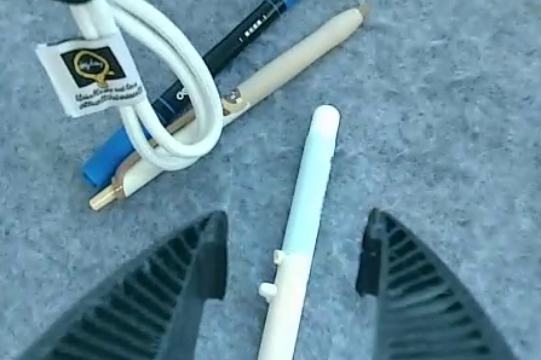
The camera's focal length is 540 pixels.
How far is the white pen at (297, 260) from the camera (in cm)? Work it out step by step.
Actual span ≈ 1.4 cm
Opposite edges: (274, 256), (311, 263)
Span in the image = sqrt((311 - 274)^2 + (263 - 256)^2) = 38 px
Depth = focal length * actual span / span in the image = 540 * 1.4 / 38 = 19.9 cm
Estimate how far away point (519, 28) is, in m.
0.230
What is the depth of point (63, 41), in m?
0.161
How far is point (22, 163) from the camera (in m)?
0.238
